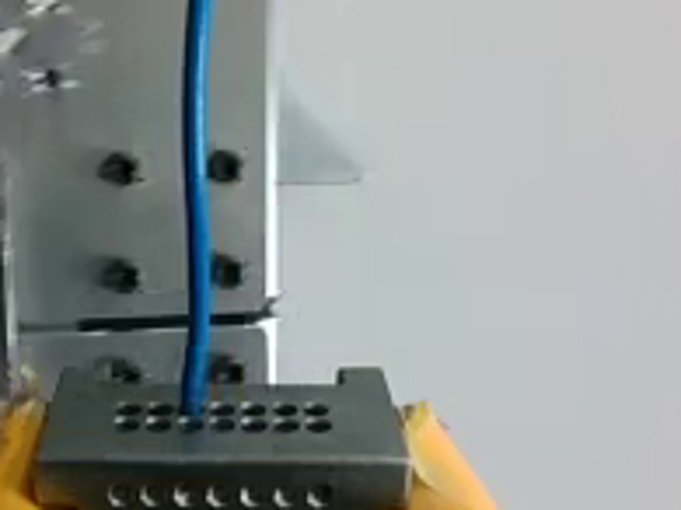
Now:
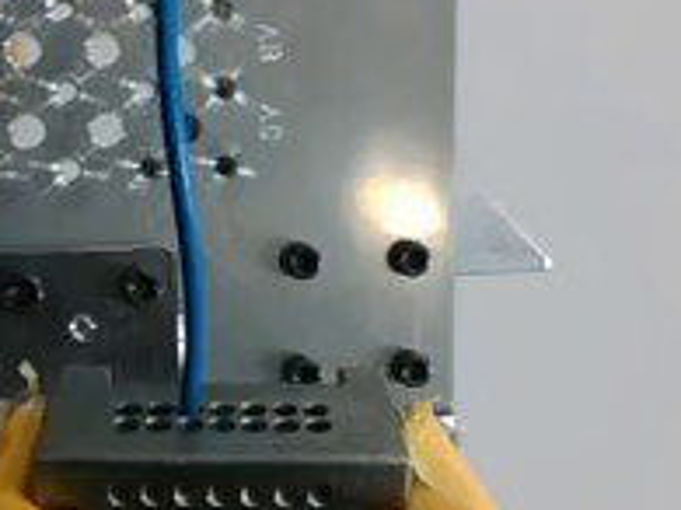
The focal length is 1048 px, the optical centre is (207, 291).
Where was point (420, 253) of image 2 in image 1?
[237, 163]
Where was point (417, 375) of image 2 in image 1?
[229, 277]
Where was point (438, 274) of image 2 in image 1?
[254, 183]
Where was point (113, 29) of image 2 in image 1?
out of view
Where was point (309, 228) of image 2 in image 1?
[131, 139]
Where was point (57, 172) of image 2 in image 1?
out of view
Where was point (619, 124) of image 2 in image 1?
[447, 47]
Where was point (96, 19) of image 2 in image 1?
out of view
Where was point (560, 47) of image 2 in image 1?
out of view
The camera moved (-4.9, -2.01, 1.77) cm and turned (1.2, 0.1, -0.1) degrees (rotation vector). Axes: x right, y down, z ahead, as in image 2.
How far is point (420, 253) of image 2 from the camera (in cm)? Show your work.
Same point in image 1: (237, 163)
Lens distortion: small
Corrected for the turn = (237, 163) rotated by (-1.2, -0.1, 0.1) degrees = (235, 185)
Shift in x = 235 - 420 = -185 px
Pixels from centre = 235 - 207 = 28 px
Depth = (focal length × move right - pixels from centre × move ahead) / shift = (1048 × (-4.9) - 28 × 1.77) / (-185) = (-5135.2 - 49.56) / (-185) = -5184.76 / (-185) = 28.0 cm
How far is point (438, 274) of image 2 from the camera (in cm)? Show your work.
Same point in image 1: (254, 183)
Lens distortion: small
Corrected for the turn = (254, 183) rotated by (-1.2, -0.1, 0.1) degrees = (252, 205)
Shift in x = 252 - 438 = -186 px
Pixels from centre = 252 - 207 = 45 px
Depth = (focal length × move right - pixels from centre × move ahead) / shift = (1048 × (-4.9) - 45 × 1.77) / (-186) = (-5135.2 - 79.65) / (-186) = -5214.85 / (-186) = 28.0 cm
